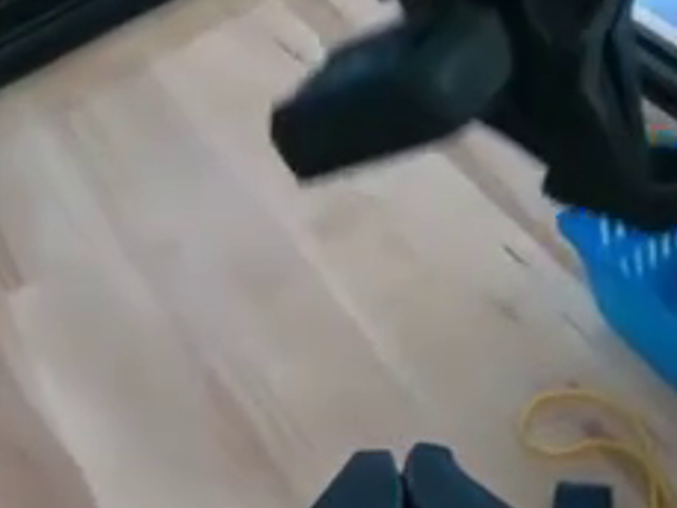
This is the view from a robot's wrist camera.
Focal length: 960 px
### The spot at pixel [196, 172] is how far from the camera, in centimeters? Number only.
51.3

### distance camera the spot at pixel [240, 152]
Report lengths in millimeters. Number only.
516

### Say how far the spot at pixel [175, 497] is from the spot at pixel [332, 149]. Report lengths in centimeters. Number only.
21.5

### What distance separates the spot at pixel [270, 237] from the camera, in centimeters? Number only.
46.9

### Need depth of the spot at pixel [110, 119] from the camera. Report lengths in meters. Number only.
0.558

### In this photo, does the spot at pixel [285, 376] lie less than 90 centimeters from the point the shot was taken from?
Yes.

